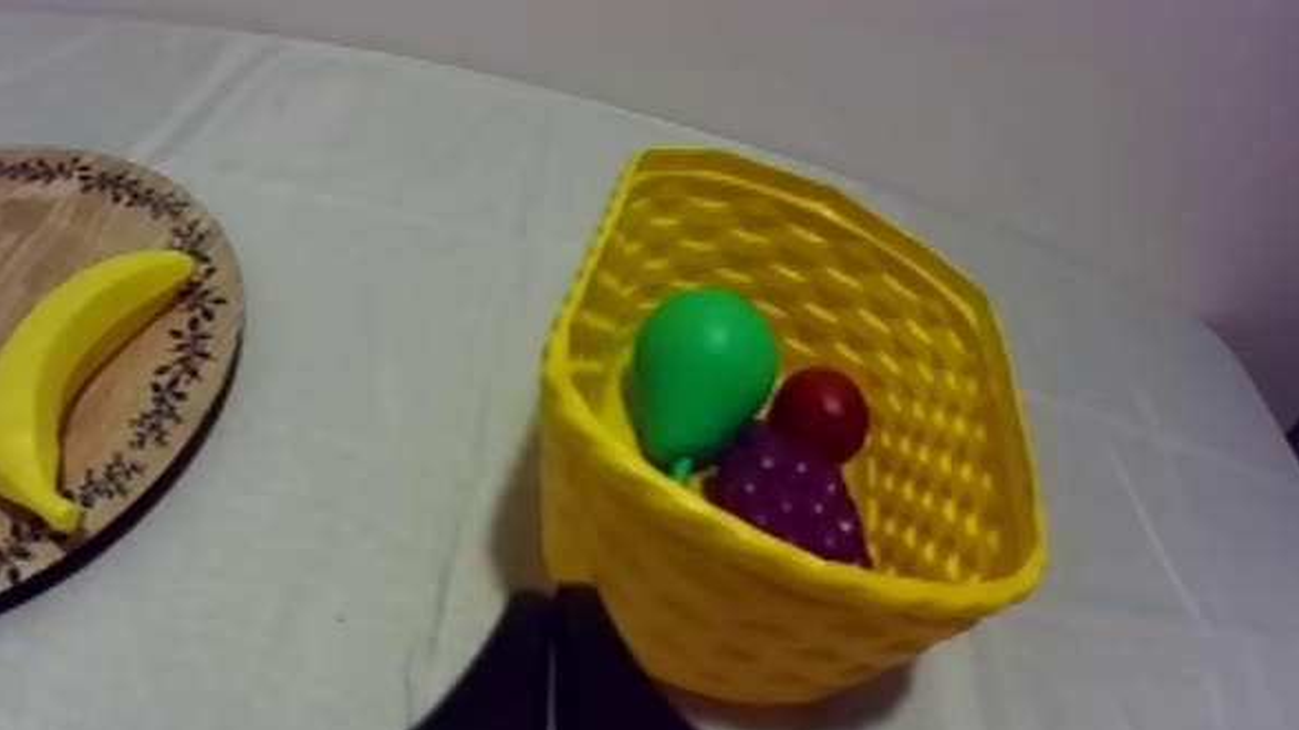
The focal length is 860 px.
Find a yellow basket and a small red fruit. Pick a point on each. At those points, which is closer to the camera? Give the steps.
Yellow basket: pixel (755, 622), depth ~ 24.1 cm
Small red fruit: pixel (817, 414), depth ~ 36.8 cm
Compare the depths: 24.1 < 36.8
Closer to the camera: yellow basket
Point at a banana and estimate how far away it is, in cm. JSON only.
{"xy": [109, 299], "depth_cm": 31.1}
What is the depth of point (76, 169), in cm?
39.7
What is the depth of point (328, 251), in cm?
41.8
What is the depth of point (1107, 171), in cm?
62.3
